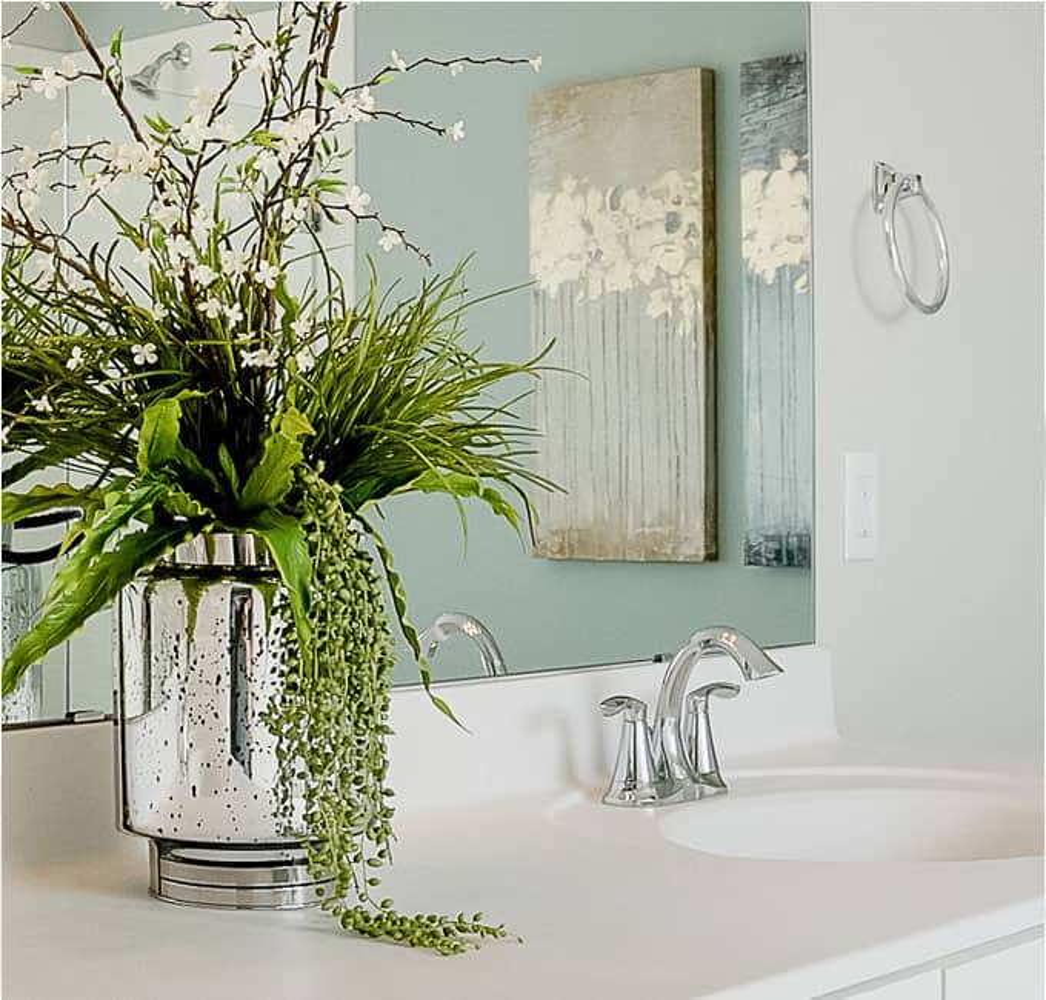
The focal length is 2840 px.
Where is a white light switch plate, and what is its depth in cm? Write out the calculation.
Pixel: (862, 505)
Edges: (860, 559), (862, 451)
Span in the image = √((862 − 860)² + (559 − 451)²) = 108 px
True span ≈ 11.2 cm
Depth = focal length × true span ÷ span in the image = 2840 × 11.2 ÷ 108 = 294.5 cm
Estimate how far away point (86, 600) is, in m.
2.032
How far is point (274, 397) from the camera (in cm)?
210.0
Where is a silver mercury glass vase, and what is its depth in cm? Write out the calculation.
Pixel: (205, 728)
Edges: (193, 540), (220, 903)
Span in the image = √((220 − 193)² + (903 − 540)²) = 364 px
True span ≈ 26.8 cm
Depth = focal length × true span ÷ span in the image = 2840 × 26.8 ÷ 364 = 209.1 cm
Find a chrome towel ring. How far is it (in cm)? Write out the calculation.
Pixel: (888, 211)
Edges: (880, 160), (937, 310)
Span in the image = √((937 − 880)² + (310 − 160)²) = 160 px
True span ≈ 16.6 cm
Depth = focal length × true span ÷ span in the image = 2840 × 16.6 ÷ 160 = 294.7 cm
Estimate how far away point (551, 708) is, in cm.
251.6
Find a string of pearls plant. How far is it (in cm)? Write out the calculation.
Pixel: (349, 737)
Edges: (308, 470), (377, 936)
Span in the image = √((377 − 308)² + (936 − 470)²) = 471 px
True span ≈ 33.8 cm
Depth = focal length × true span ÷ span in the image = 2840 × 33.8 ÷ 471 = 203.8 cm
